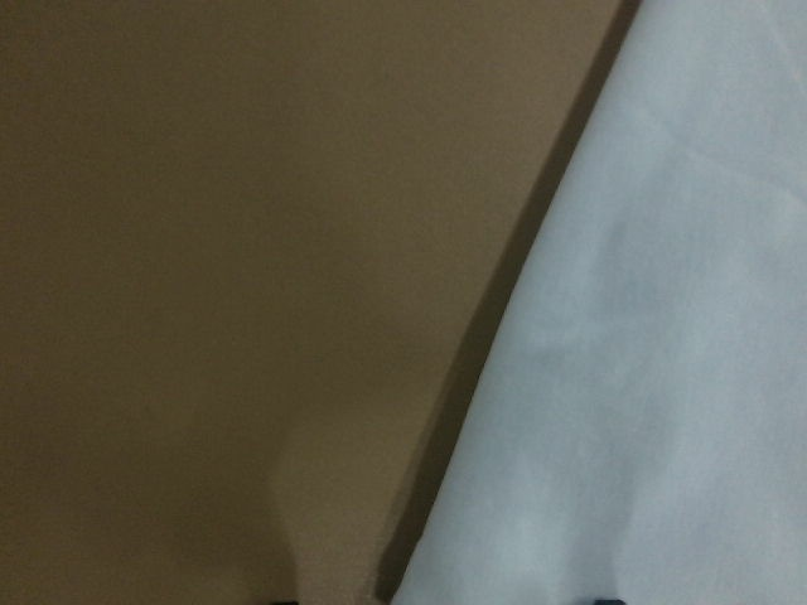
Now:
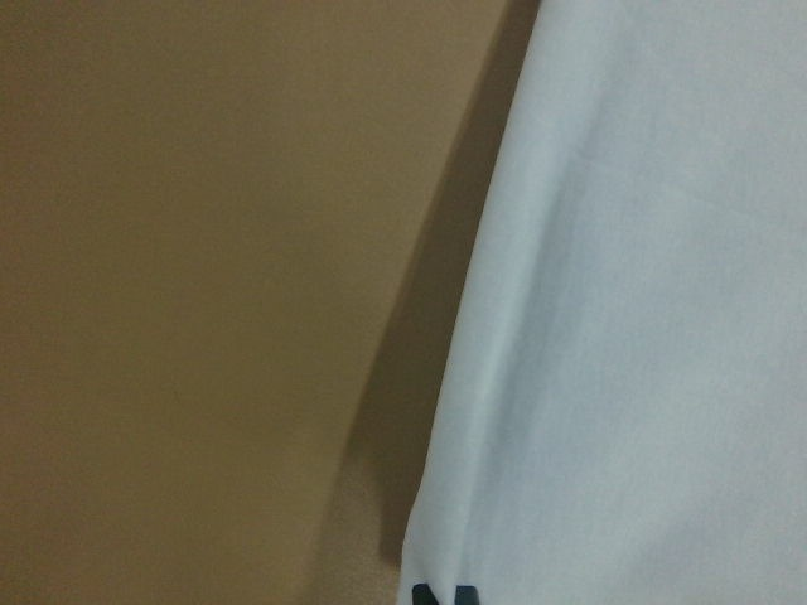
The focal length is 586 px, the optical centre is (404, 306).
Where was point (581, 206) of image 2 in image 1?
[648, 218]
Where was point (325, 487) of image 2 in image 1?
[323, 519]
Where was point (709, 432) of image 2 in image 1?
[758, 487]
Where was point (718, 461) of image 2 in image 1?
[764, 520]
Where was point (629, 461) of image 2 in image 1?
[670, 514]
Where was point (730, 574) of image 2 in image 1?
out of view
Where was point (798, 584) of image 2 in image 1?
out of view
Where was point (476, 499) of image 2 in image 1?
[497, 547]
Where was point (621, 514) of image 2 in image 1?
[654, 573]
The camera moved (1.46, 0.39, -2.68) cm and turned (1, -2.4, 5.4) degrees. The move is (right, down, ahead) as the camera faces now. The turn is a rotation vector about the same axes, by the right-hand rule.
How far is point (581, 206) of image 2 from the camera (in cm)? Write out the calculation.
Same point in image 1: (648, 218)
Lens distortion: small
Without the rotation = (648, 218) rotated by (-1, 2.4, -5.4) degrees = (667, 203)
Shift in x = 667 - 581 = 86 px
Pixels from centre = 667 - 404 = 263 px
Depth = (focal length · move right - pixels from centre · move ahead) / shift = (586 · 1.46 - 263 · (-2.68)) / 86 = (855.56 - (-704.84)) / 86 = 1560.4 / 86 = 18.1 cm
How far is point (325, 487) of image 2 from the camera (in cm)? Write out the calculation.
Same point in image 1: (323, 519)
Lens distortion: small
Without the rotation = (323, 519) rotated by (-1, 2.4, -5.4) degrees = (368, 535)
Shift in y = 535 - 487 = 48 px
Pixels from centre = 535 - 306 = 229 px
Depth = (focal length · move down - pixels from centre · move ahead) / shift = (586 · 0.39 - 229 · (-2.68)) / 48 = (228.54 - (-613.72)) / 48 = 842.26 / 48 = 17.5 cm
